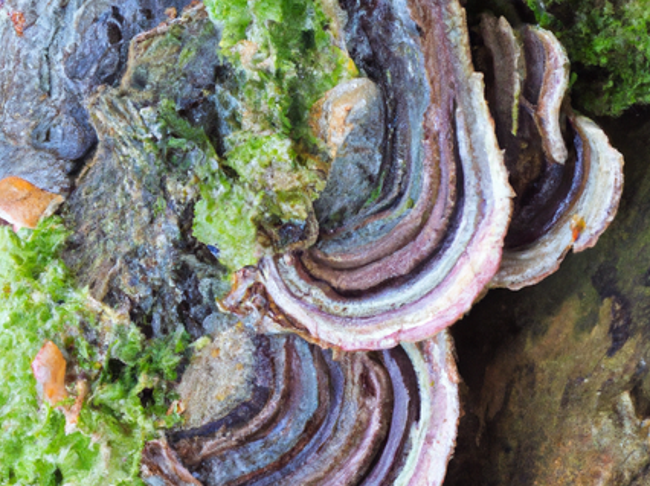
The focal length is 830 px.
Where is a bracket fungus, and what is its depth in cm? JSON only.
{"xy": [545, 154], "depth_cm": 9.5}
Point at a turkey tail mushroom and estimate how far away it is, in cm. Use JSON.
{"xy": [417, 171], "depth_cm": 9.1}
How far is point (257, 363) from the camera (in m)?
0.104
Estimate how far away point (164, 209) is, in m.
0.100
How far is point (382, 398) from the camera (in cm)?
9.9
